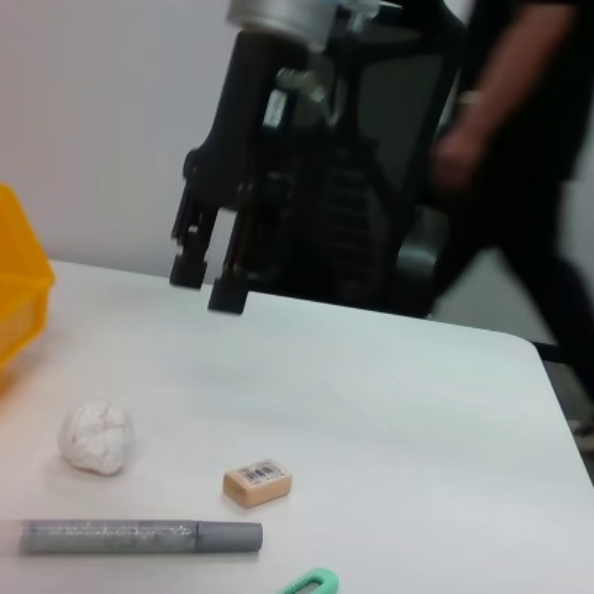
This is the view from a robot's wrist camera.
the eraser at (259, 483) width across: 0.9 inches
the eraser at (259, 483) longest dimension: 1.4 inches
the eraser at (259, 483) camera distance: 18.7 inches
